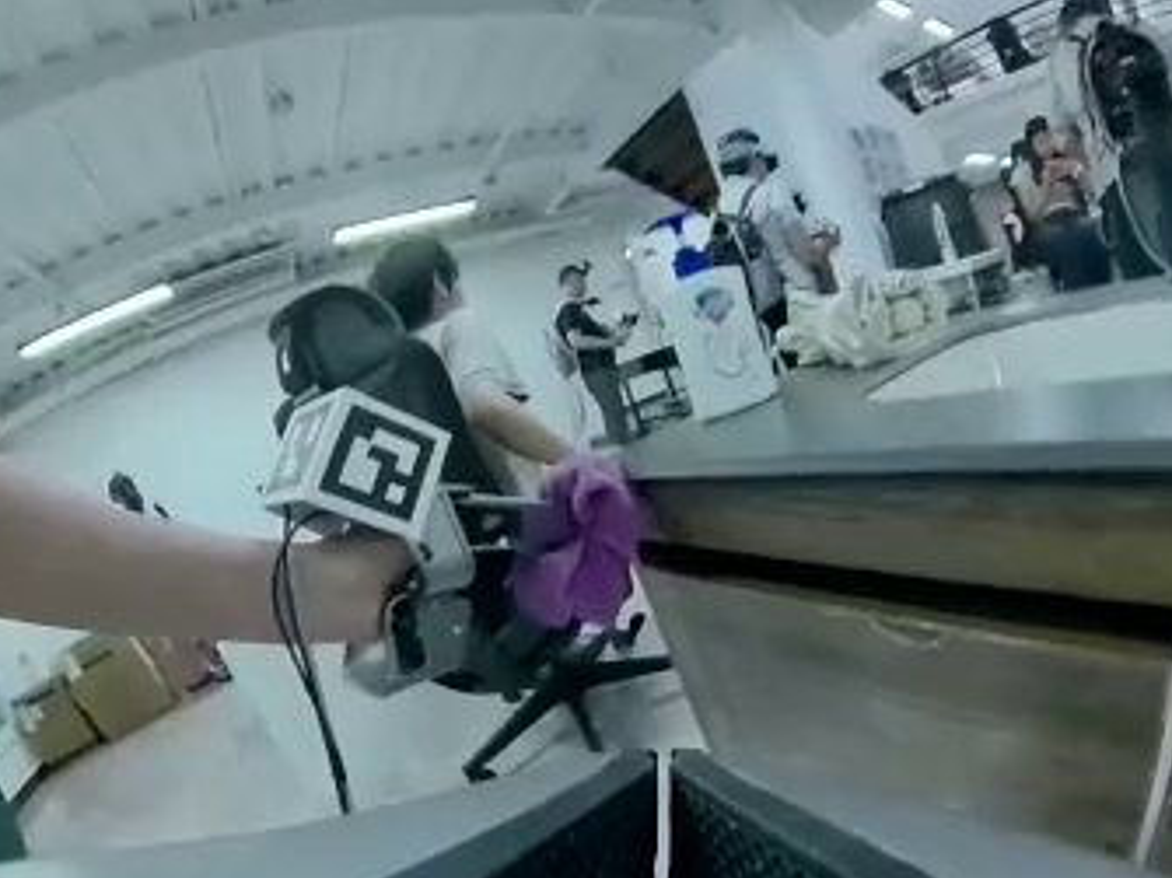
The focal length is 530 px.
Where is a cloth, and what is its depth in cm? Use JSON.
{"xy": [579, 536], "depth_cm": 38.1}
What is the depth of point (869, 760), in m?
0.33
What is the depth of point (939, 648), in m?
0.25
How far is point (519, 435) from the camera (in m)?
1.02
